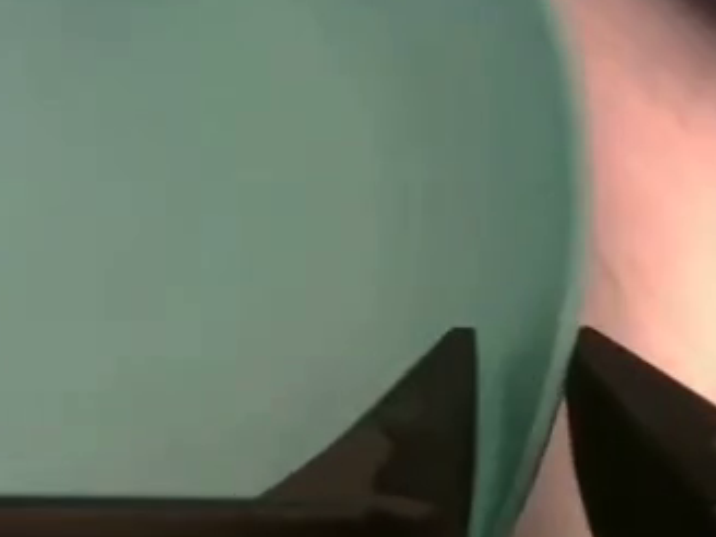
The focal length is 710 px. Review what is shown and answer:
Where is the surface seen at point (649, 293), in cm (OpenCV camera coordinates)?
(5.1, 0.5, 12.0)

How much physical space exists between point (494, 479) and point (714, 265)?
0.177 feet

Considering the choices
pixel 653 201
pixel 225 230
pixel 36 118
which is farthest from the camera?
pixel 36 118

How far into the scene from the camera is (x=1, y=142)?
0.172 m

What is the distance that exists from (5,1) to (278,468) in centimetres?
14.1

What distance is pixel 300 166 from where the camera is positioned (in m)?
0.149

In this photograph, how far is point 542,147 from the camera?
0.129 meters

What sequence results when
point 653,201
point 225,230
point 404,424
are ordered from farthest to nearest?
point 225,230 → point 653,201 → point 404,424

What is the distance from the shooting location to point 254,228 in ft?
0.481

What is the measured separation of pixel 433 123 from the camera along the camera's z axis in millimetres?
143

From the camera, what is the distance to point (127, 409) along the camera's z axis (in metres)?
0.139

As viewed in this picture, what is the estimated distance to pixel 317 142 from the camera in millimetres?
151

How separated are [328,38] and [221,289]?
2.42 inches

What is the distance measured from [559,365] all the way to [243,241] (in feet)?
0.233

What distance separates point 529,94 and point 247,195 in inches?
2.41

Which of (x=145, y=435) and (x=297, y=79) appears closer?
(x=145, y=435)

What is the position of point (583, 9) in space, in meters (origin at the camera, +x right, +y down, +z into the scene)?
(0.053, -0.061, 0.158)

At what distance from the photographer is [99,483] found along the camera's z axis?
0.446 feet

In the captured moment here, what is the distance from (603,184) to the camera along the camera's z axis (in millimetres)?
134

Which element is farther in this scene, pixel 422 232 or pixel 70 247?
pixel 70 247

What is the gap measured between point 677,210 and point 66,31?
14.9 cm

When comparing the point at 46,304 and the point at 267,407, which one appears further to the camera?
the point at 46,304

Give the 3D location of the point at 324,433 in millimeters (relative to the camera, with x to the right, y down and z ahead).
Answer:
(-5, 29, 127)
